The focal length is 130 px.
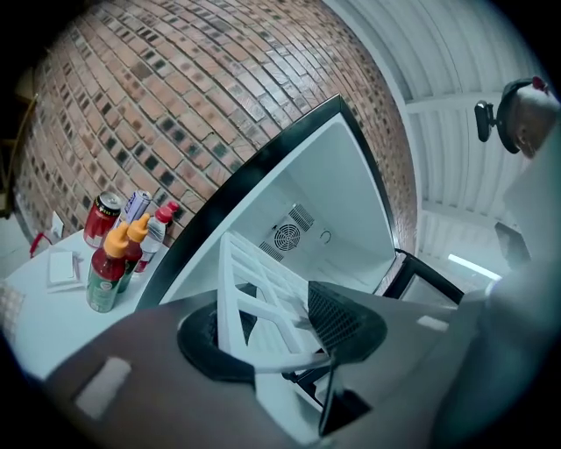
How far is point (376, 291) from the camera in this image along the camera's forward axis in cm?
28.2

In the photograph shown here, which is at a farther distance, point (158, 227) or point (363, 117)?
point (363, 117)

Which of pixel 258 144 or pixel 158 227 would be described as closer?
pixel 158 227

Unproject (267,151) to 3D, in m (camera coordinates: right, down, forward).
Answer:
(-0.013, -0.065, 0.114)

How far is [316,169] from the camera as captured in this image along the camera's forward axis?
26.0 centimetres

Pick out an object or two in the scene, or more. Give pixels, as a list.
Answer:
- can [102,217]
- white table [35,320]

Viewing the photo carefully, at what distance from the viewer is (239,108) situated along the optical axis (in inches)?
14.00

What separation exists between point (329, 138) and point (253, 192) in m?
0.143

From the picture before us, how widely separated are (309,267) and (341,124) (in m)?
0.432

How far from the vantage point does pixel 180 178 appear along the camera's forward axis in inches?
13.68

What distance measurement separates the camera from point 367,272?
32.1 cm

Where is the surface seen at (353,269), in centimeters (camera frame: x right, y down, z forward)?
(21.5, 14.6, 35.7)

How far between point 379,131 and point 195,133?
1.012 metres

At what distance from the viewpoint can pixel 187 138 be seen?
322mm

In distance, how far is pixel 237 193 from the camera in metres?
0.114

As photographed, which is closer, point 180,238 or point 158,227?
point 180,238

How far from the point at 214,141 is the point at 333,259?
1.826ft

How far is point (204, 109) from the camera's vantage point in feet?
1.028
